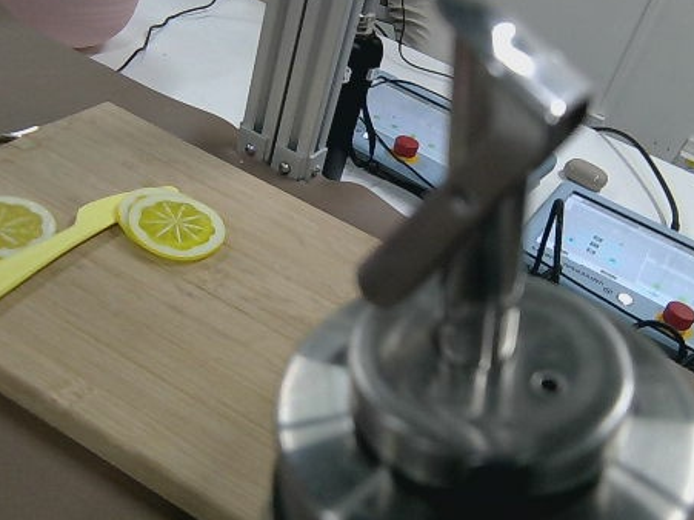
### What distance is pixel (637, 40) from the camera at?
Approximately 2.13 metres.

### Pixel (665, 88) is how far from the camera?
Approximately 2.15 metres.

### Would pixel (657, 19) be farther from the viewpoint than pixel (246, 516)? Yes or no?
Yes.

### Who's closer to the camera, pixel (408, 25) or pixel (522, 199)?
Pixel (522, 199).

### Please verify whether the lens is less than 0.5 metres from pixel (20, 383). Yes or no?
Yes.

